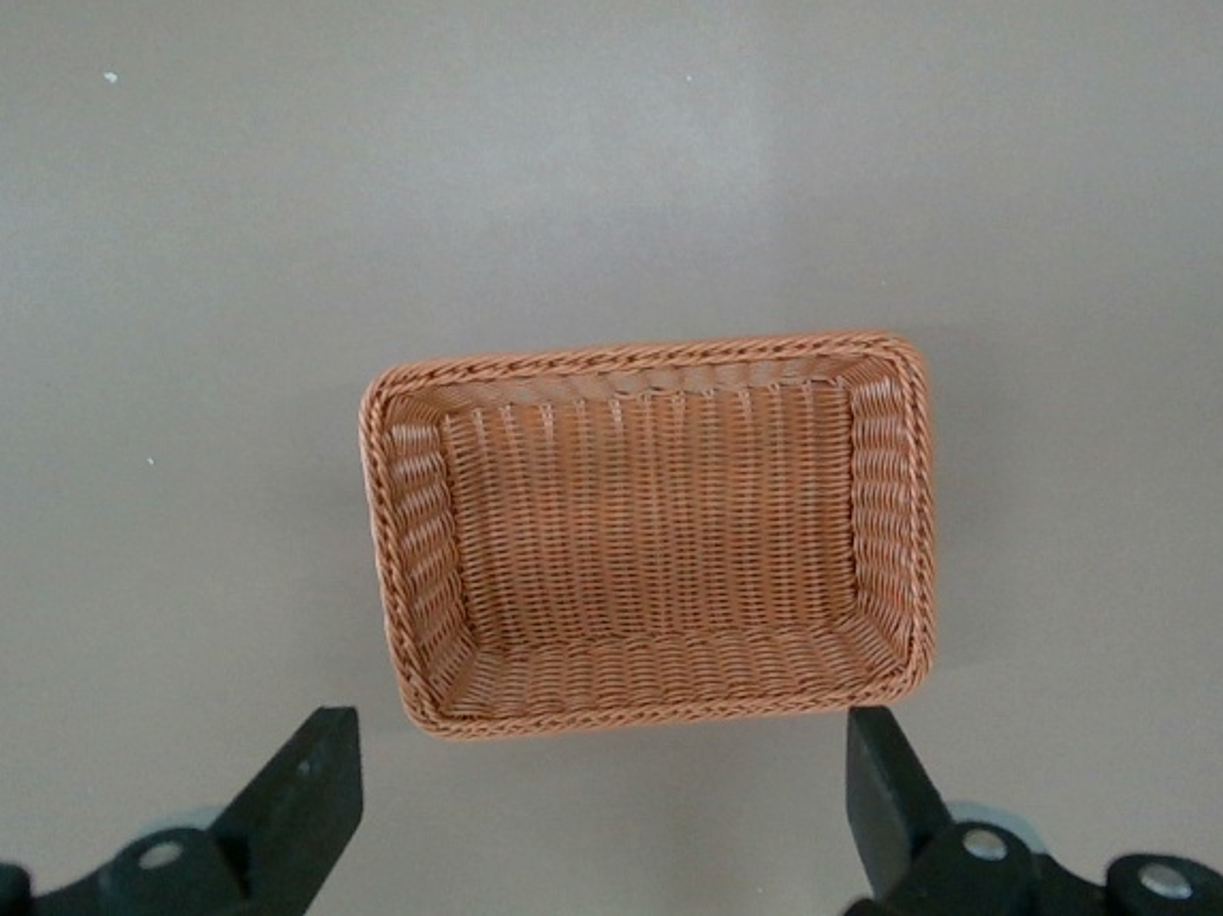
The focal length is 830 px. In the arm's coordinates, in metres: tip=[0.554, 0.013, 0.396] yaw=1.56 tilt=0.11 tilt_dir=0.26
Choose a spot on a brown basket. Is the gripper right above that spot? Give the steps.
Brown basket: pixel (647, 532)
Where the gripper would land: (624, 393)
Offset right in the image ≈ 0.013 m
Offset up in the image ≈ -0.098 m
Image right, in the arm's axes = (cos(yaw), sin(yaw)) = (cos(1.56), sin(1.56)) = (0.011, 1.000)
Image up, in the arm's axes = (-sin(yaw), cos(yaw)) = (-1.000, 0.011)
Move = offset right · image right + offset up · image up = 0.013 · (0.011, 1.000) + (-0.098) · (-1.000, 0.011) = (0.098, 0.012) m
Goal = tip + move = (0.554, 0.013) + (0.098, 0.012) = (0.652, 0.025) m
Distance to move = √(0.098² + 0.012²) = 0.099 m
Lined up (within 0.02 m)? 0.099 ≥ 0.02, so no
